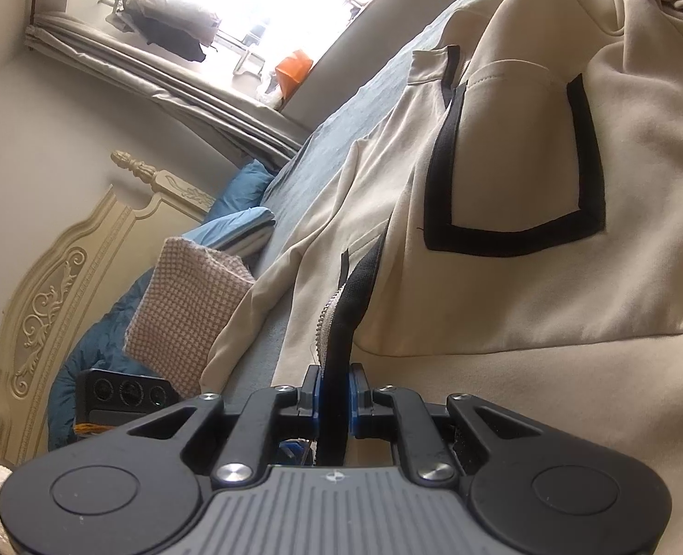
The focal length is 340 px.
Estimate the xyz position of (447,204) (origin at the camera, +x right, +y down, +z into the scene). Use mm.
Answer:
(52, -36, 161)

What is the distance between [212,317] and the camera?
2.063 ft

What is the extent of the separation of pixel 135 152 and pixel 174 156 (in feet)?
0.746

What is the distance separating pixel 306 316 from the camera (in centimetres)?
35.8

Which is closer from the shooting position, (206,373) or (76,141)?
(206,373)

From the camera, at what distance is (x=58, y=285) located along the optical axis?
113.8 cm

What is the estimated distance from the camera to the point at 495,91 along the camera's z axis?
149 millimetres

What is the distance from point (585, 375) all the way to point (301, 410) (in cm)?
9.9

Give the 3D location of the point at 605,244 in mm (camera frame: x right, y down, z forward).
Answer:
(108, -15, 110)

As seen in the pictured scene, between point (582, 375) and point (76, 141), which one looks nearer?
point (582, 375)

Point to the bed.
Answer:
(338, 159)

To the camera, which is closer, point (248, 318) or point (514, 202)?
point (514, 202)

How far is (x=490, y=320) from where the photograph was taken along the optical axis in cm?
14.8

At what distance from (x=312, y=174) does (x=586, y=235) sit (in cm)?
65.5

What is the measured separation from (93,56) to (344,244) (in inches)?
84.16

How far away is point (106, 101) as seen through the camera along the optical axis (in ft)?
4.759

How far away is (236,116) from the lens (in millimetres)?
1569

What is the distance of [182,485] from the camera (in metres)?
0.047
